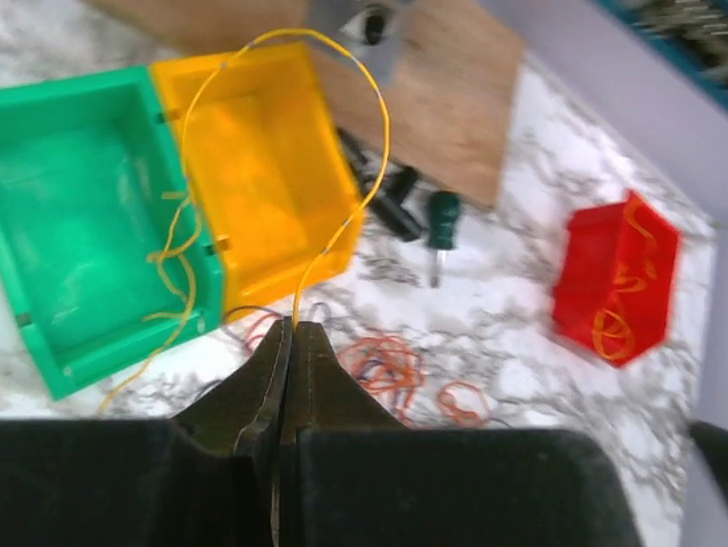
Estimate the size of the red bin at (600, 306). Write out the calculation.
Actual size ≈ 19.1 cm
Edge pixels: (601, 356), (631, 191)
Size in pixels = √((631 - 601)² + (356 - 191)²) = 168 px
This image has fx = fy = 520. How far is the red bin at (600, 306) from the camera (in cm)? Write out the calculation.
Depth = focal length × actual size / size in pixels = 520 × 19.1 / 168 = 59.1 cm
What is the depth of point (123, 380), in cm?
37.7
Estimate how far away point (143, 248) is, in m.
0.39
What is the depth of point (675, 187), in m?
0.79
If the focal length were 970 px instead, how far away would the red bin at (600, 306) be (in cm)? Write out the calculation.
Depth = focal length × actual size / size in pixels = 970 × 19.1 / 168 = 110.3 cm
